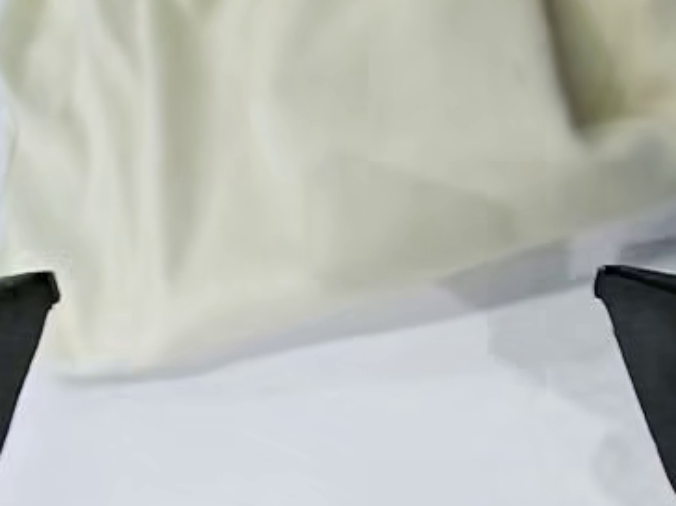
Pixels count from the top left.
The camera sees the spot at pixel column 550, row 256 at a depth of 12.1 centimeters.
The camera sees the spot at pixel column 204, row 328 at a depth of 18.8 centimeters.
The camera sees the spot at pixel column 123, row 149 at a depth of 22.6 centimeters.
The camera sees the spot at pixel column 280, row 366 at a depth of 18.4 centimeters.
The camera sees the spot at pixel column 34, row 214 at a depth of 29.5 centimeters.
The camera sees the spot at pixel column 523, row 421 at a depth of 12.6 centimeters.
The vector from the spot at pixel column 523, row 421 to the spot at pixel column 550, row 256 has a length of 3.8 centimeters.
